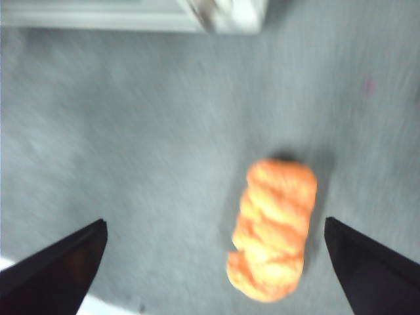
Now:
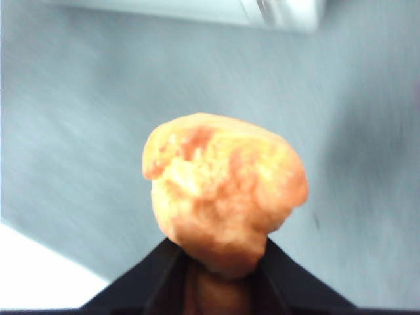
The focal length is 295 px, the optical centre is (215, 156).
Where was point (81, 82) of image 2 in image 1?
[42, 98]
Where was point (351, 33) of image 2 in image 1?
[298, 31]
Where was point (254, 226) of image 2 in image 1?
moved
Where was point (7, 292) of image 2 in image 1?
out of view
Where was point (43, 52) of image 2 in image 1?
out of view
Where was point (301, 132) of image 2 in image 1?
[257, 133]
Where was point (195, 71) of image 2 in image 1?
[152, 80]
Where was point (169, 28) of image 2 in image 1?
[123, 37]
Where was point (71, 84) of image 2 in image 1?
[32, 101]
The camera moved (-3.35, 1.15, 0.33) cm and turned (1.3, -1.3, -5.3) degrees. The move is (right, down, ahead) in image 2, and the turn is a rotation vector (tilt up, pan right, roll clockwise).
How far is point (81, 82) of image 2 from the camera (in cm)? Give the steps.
In image 1: (42, 98)
Lens distortion: small
With the camera's turn undone = (42, 98) rotated by (-1.3, 1.3, 5.3) degrees = (57, 90)
Disparity in x = 57 − 81 = -24 px
Pixels from centre = 57 − 215 = -158 px
Depth = (focal length × move right − pixels from centre × move ahead) / disparity = (295 × (-3.35) − (-158) × 0.33) / (-24) = (-988.25 − (-52.14)) / (-24) = -936.11 / (-24) = 39.0 cm
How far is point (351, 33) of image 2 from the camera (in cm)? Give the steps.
In image 1: (298, 31)
Lens distortion: small
With the camera's turn undone = (298, 31) rotated by (-1.3, 1.3, 5.3) degrees = (315, 46)
Disparity in x = 315 − 351 = -36 px
Pixels from centre = 315 − 215 = 100 px
Depth = (focal length × move right − pixels from centre × move ahead) / disparity = (295 × (-3.35) − 100 × 0.33) / (-36) = (-988.25 − 33) / (-36) = -1021.25 / (-36) = 28.4 cm
